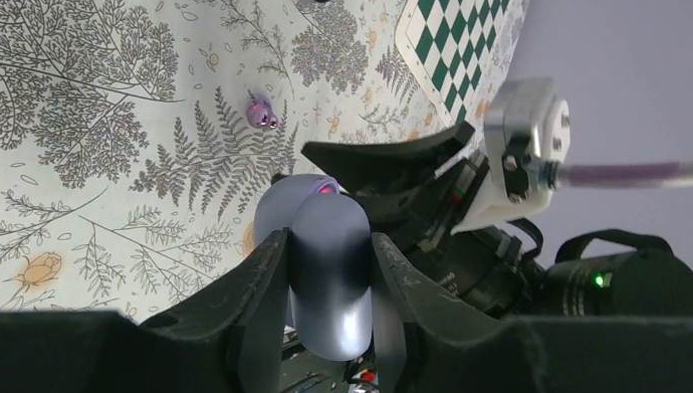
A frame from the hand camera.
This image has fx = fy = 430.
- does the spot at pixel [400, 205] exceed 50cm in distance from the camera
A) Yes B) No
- B
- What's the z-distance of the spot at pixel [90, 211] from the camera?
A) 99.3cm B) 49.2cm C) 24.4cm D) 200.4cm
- C
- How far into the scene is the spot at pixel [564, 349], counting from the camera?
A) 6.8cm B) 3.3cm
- B
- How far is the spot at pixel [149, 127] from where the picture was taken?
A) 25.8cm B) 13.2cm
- A
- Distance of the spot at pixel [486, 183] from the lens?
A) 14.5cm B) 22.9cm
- B
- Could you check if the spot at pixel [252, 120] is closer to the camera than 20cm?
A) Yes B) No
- B
